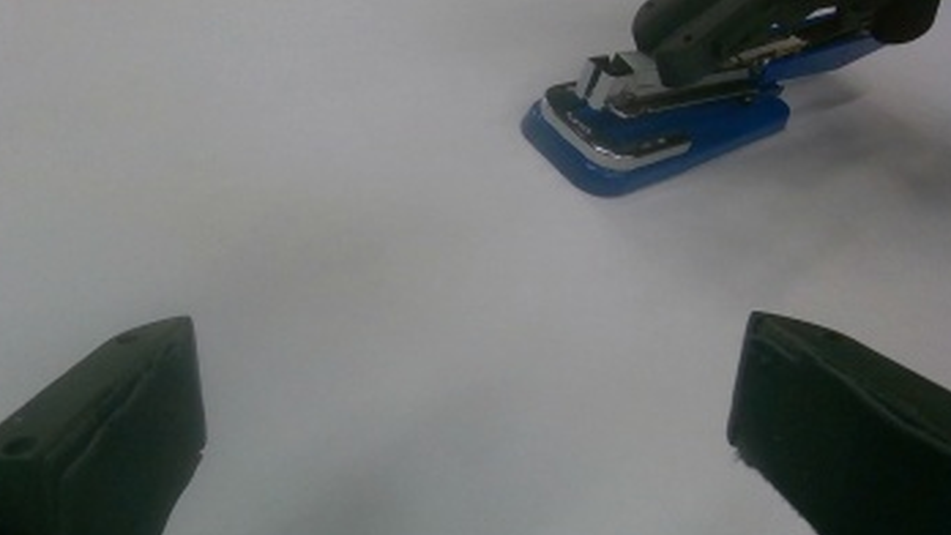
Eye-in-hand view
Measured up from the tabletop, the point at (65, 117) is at zero inches.
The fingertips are two inches off the tabletop.
